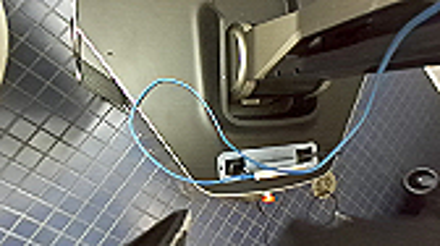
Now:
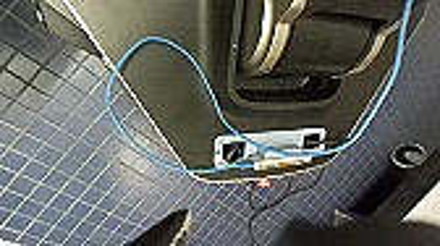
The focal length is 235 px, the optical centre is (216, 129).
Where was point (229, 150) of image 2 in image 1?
[231, 165]
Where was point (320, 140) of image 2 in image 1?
[313, 153]
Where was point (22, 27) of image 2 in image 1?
[57, 93]
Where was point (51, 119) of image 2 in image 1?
[75, 168]
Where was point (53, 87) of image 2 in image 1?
[79, 140]
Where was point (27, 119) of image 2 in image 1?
[55, 170]
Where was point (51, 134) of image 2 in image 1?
[74, 183]
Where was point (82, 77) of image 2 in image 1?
[103, 129]
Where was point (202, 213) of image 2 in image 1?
out of view
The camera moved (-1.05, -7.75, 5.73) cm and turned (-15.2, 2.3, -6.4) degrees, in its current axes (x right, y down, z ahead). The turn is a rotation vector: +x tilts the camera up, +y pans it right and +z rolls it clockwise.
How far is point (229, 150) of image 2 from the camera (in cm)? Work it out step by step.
Same point in image 1: (231, 165)
Lens distortion: small
Without the rotation = (231, 165) rotated by (15.2, -2.3, 6.4) degrees = (221, 103)
Disparity in y = 103 - 150 = -47 px
Pixels from centre = 103 - 129 = -26 px
Depth = (focal length × move down - pixels from centre × move ahead) / disparity = (235 × (-7.75) - (-26) × 5.73) / (-47) = (-1821.25 - (-148.98)) / (-47) = -1672.27 / (-47) = 35.6 cm
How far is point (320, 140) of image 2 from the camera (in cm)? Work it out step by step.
Same point in image 1: (313, 153)
Lens distortion: small
Without the rotation = (313, 153) rotated by (15.2, -2.3, 6.4) degrees = (303, 101)
Disparity in y = 101 - 140 = -39 px
Pixels from centre = 101 - 129 = -28 px
Depth = (focal length × move down - pixels from centre × move ahead) / disparity = (235 × (-7.75) - (-28) × 5.73) / (-39) = (-1821.25 - (-160.44)) / (-39) = -1660.81 / (-39) = 42.6 cm
